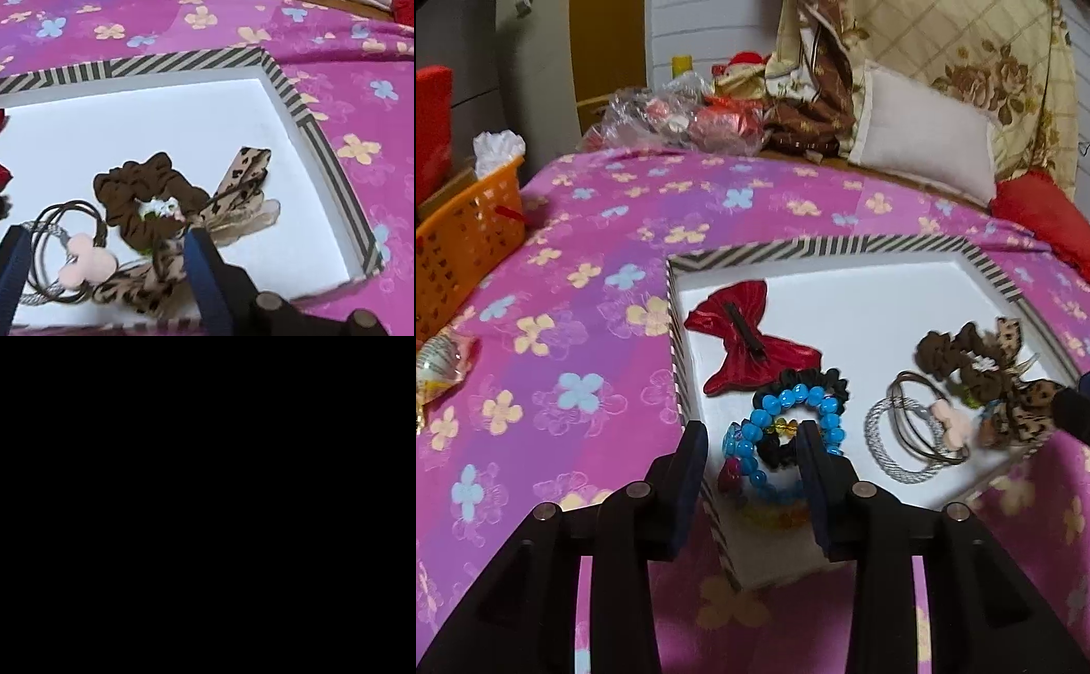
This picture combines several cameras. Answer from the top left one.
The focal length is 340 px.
> If you measured straight from the pink charm at x=81, y=261 to the leopard bow at x=243, y=180 with a ruler, what would you get, in centimeters? Round it. Number only.
11
> Quick one: depth of the brown scrunchie at x=142, y=197, in centimeters? Round it. Number only.
21
> Give me the range from the camera to the pink charm at x=81, y=261. I need it in centimeters. Round it. Number only.
19
> What is the depth value of the leopard bow at x=243, y=180, in centimeters? Round it. Number only.
21
> What is the Euclidean distance between the brown scrunchie at x=142, y=197 and the surface at x=238, y=100, in centimeters? Round it. Number only.
14
